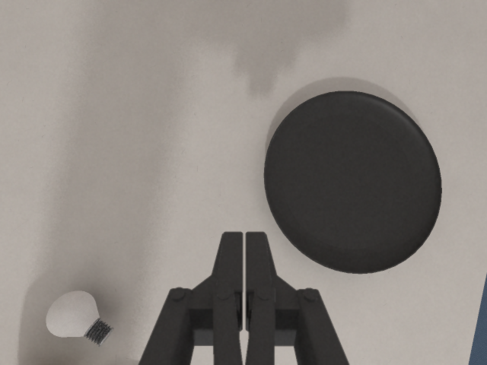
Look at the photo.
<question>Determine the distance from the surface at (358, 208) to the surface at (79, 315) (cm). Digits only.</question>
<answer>24</answer>
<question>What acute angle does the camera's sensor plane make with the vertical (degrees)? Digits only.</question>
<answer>81</answer>
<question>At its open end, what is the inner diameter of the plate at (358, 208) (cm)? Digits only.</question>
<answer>16</answer>
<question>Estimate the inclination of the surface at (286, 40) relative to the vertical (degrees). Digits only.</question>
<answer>90</answer>
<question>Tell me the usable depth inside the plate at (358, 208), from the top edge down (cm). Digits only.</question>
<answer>1</answer>
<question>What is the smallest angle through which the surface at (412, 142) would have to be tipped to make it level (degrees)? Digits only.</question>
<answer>23</answer>
